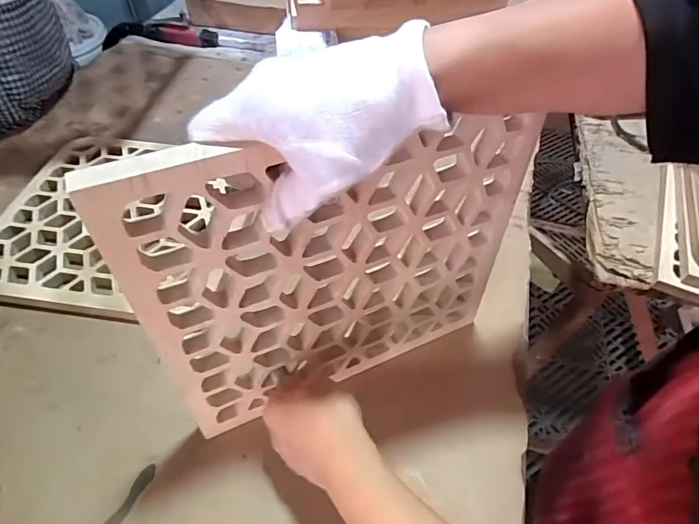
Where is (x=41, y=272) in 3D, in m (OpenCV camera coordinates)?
(-0.356, 0.012, 0.516)

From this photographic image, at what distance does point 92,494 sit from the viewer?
375mm

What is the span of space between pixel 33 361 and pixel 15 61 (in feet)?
1.49

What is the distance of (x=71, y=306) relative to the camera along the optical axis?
48.8cm

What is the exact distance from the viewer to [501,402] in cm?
42.9

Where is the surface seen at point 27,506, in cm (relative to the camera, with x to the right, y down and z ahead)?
(-26.5, 20.2, 36.7)

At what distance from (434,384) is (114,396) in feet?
1.02

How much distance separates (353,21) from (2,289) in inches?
20.60

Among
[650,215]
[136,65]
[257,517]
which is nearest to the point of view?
[257,517]

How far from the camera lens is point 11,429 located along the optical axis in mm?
403

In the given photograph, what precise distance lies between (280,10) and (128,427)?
2.694 feet

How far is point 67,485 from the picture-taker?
379 millimetres

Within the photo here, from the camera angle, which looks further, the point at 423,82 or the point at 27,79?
the point at 27,79

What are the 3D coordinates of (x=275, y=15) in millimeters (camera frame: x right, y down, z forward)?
(-150, -501, 904)

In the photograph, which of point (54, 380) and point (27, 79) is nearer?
point (54, 380)

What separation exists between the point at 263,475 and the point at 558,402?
43.26 inches

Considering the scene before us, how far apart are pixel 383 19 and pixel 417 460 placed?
52.2 cm

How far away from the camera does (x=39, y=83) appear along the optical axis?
68.7 cm

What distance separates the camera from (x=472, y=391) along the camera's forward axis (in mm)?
437

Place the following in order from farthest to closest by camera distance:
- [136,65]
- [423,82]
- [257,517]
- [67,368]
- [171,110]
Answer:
[136,65]
[171,110]
[67,368]
[257,517]
[423,82]

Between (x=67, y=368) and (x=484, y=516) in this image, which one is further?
(x=67, y=368)

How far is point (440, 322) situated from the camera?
466 millimetres

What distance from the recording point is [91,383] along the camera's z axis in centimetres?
44.0
